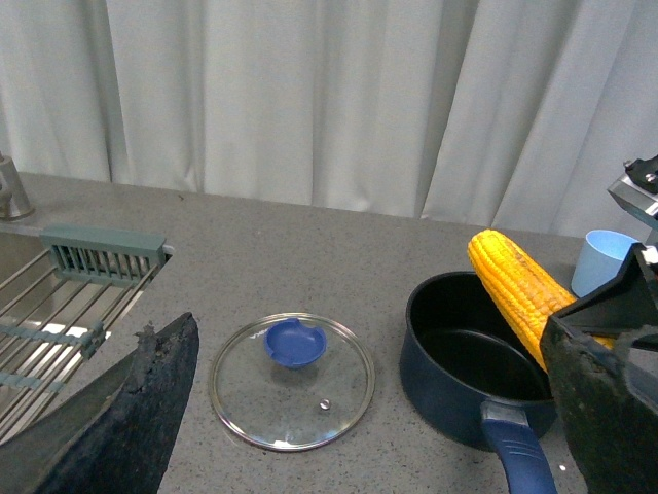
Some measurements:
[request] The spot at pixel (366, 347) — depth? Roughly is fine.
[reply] around 46 centimeters
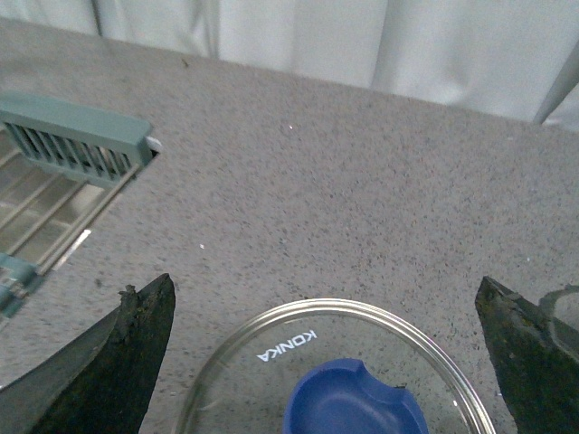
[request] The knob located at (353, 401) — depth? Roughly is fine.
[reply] around 15 centimeters
